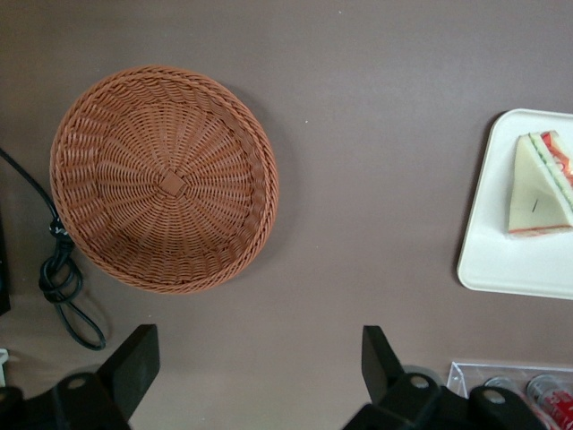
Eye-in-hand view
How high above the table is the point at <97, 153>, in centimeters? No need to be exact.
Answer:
Its height is 2 cm.
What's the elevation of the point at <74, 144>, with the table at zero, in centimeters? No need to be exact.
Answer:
Its height is 4 cm.
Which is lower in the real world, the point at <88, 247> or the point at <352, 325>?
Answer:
It's the point at <352, 325>.
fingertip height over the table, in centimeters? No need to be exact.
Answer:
The tips are 35 cm up.
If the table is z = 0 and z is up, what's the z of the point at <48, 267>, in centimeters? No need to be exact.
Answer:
It's 2 cm up.
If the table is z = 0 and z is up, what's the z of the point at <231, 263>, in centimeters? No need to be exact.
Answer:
It's 5 cm up.
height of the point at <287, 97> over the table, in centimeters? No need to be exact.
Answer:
Its height is 0 cm.
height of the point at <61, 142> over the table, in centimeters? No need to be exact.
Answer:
It's 6 cm up.
